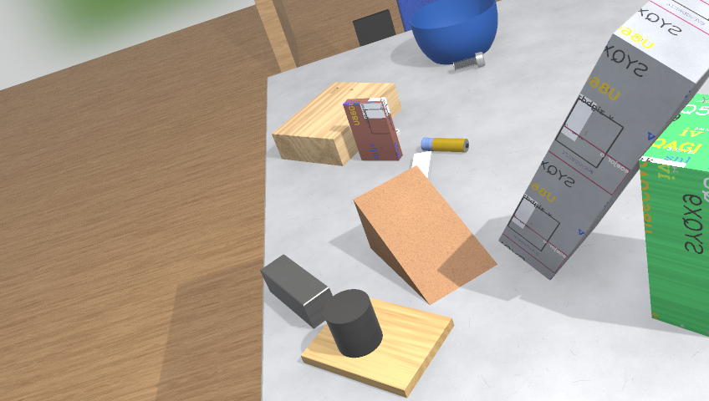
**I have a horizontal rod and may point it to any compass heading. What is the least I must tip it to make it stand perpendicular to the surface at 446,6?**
around 2 deg

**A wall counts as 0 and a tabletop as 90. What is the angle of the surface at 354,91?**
around 89 deg

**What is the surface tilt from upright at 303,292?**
around 90 deg

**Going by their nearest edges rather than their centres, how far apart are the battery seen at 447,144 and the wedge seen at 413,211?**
around 0.101m

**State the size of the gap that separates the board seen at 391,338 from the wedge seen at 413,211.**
around 0.014m

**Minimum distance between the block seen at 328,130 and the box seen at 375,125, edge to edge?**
around 0.016m

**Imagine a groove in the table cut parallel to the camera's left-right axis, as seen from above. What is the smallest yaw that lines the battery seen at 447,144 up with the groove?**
around 31 deg

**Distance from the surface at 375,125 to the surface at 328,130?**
around 0.068m

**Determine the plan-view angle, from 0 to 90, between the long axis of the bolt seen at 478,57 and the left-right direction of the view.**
around 2 deg

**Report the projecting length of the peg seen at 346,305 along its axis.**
around 0.035m

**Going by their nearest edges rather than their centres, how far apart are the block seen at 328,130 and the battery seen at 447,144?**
around 0.082m

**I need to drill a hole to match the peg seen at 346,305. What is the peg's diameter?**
around 0.035m

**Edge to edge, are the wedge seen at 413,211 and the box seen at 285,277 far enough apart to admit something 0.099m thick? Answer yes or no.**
no

